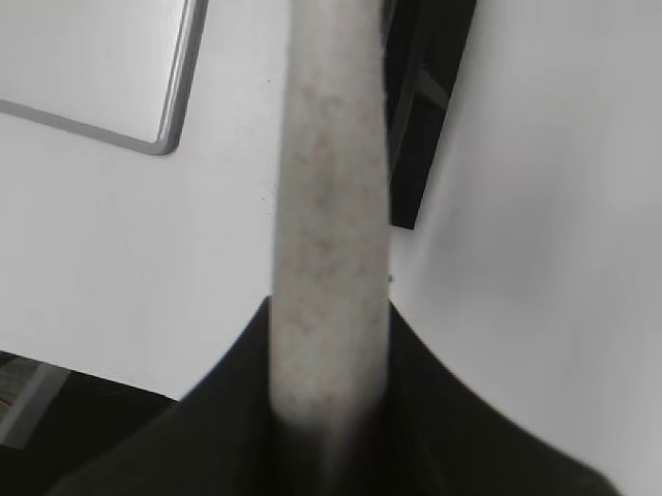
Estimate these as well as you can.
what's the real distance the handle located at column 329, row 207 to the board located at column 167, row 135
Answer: 26.9 cm
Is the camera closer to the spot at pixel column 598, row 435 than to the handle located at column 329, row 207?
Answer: no
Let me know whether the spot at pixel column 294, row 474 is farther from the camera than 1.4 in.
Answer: yes
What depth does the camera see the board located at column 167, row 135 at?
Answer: 31.9 cm
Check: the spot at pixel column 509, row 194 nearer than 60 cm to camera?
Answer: yes
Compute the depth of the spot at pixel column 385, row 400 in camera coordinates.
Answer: 8.6 cm
